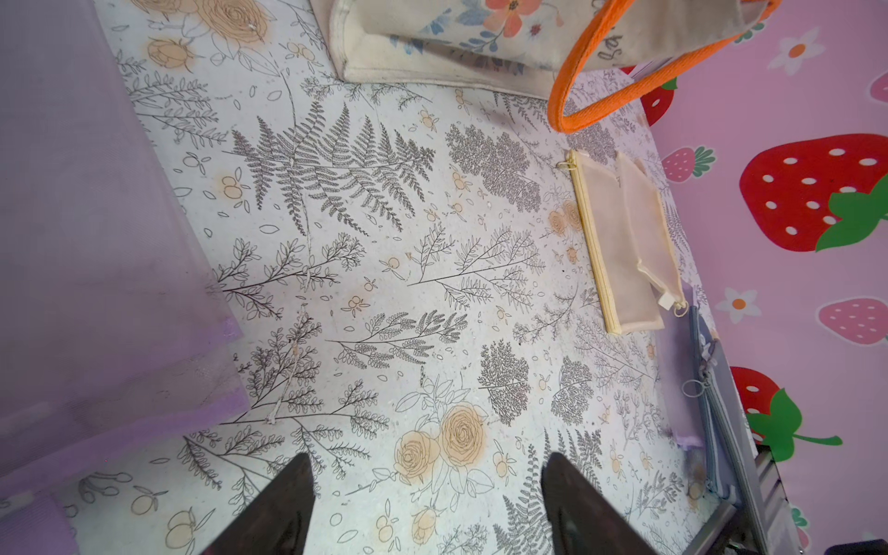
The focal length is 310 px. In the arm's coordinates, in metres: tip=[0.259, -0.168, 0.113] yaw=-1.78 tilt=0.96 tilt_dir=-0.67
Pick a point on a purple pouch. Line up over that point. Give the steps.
Purple pouch: at (95, 240)
Spot straight below the gripper: (336, 438)
Gap right in the picture: about -0.123 m
Gap up in the picture: about 0.086 m
Picture right, in the arm's axes = (cos(yaw), sin(yaw)) = (cos(-1.78), sin(-1.78)) = (-0.208, -0.978)
Picture up, in the arm's axes = (-sin(yaw), cos(yaw)) = (0.978, -0.208)
Move = gap right * picture right + gap up * picture up = -0.123 * (-0.208, -0.978) + 0.086 * (0.978, -0.208) = (0.110, 0.102) m
Target = tip + move = (0.259, -0.168) + (0.110, 0.102) = (0.369, -0.066) m
Distance to move = sqrt(0.110^2 + 0.102^2) = 0.150 m
Lined up before the move (within 0.02 m)? 0.150 >= 0.02, so no
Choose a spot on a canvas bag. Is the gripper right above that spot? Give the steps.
Canvas bag: at (432, 53)
Spot straight below the gripper: (336, 438)
Gap right in the picture: about 0.055 m
Gap up in the picture: about 0.316 m
Picture right, in the arm's axes = (cos(yaw), sin(yaw)) = (cos(-1.78), sin(-1.78)) = (-0.208, -0.978)
Picture up, in the arm's axes = (-sin(yaw), cos(yaw)) = (0.978, -0.208)
Move = gap right * picture right + gap up * picture up = 0.055 * (-0.208, -0.978) + 0.316 * (0.978, -0.208) = (0.298, -0.120) m
Target = tip + move = (0.259, -0.168) + (0.298, -0.120) = (0.557, -0.288) m
Distance to move = sqrt(0.298^2 + (-0.120)^2) = 0.321 m
Lined up (within 0.02 m)? 0.321 >= 0.02, so no
